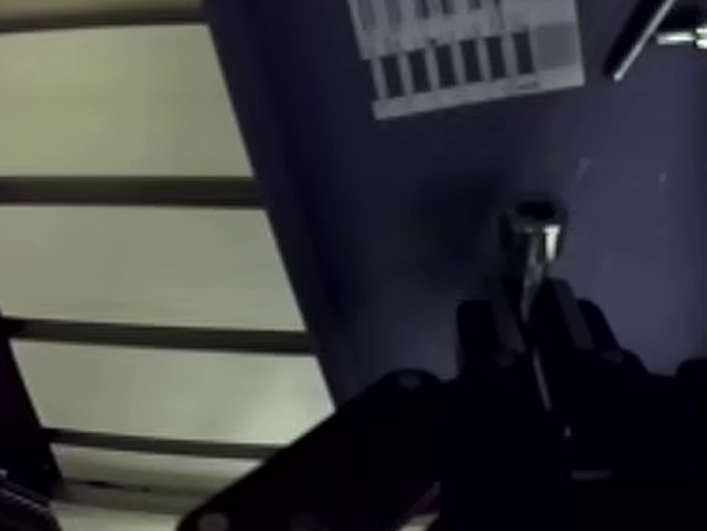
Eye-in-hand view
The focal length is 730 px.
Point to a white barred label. (461, 29)
